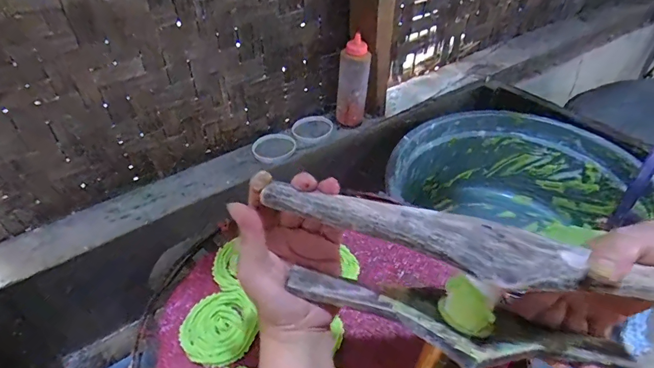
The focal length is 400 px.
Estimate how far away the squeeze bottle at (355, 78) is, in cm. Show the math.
Edges: (358, 31), (347, 127)
Actual size: about 19.8 cm
Apparent size = sqrt((358 - 347)^2 + (127 - 31)^2) = 97 px
Distance = focal length * actual size / apparent size = 400 * 19.8 / 97 = 81.6 cm
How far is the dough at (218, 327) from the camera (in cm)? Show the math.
Edges: (179, 328), (258, 327)
Actual size: about 8.2 cm
Apparent size = sqrt((258 - 179)^2 + (328 - 327)^2) = 79 px
Distance = focal length * actual size / apparent size = 400 * 8.2 / 79 = 41.5 cm
